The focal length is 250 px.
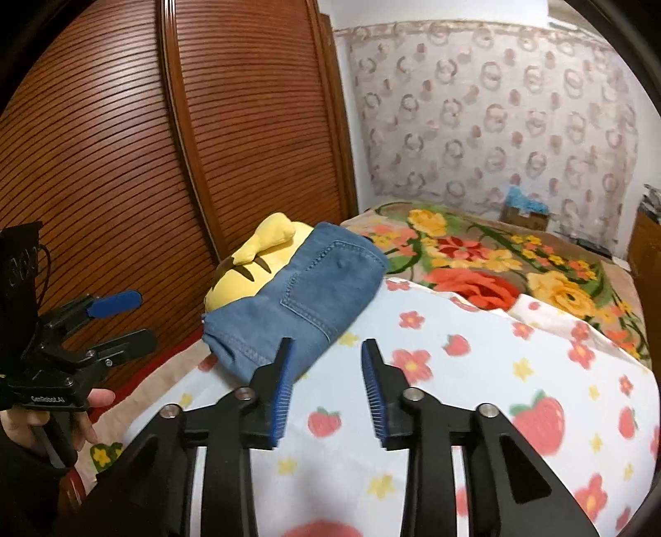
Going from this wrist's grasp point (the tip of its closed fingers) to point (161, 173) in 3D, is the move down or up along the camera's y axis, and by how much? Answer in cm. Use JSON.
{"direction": "up", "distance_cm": 35.3}

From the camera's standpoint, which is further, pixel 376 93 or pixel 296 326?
pixel 376 93

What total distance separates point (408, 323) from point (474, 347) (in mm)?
102

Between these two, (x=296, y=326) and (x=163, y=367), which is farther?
(x=163, y=367)

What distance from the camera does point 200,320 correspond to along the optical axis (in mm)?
832

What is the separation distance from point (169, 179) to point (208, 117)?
0.743ft

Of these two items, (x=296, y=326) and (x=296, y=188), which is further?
(x=296, y=188)

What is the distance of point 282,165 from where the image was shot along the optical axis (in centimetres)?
91.7

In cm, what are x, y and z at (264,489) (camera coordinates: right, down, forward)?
(-6.5, 21.2, 20.0)

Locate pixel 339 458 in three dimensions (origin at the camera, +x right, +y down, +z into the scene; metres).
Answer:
(0.013, 0.179, 0.223)

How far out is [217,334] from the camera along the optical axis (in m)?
0.296

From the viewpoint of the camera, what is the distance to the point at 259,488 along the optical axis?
0.201 m

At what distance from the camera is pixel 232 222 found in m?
0.816

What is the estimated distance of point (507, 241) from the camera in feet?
3.149

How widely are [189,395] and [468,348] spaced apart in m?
0.388

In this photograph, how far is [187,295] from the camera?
2.538 feet

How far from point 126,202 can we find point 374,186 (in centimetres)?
199.5

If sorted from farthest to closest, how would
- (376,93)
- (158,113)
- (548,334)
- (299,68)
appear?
(376,93)
(299,68)
(158,113)
(548,334)

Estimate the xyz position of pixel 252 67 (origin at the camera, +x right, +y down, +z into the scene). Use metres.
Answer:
(-0.261, -0.757, 0.649)

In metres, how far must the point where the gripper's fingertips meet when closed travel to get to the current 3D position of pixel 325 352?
0.219

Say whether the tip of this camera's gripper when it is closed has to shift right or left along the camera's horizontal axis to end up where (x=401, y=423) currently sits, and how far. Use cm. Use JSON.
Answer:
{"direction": "right", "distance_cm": 2.2}

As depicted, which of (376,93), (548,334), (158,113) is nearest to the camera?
(548,334)

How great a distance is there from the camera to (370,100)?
1.665 m

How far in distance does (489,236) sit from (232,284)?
107.2 centimetres

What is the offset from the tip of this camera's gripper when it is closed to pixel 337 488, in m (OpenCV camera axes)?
(0.009, 0.163, 0.067)

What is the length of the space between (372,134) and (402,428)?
2.223 m

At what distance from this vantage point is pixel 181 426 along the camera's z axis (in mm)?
62
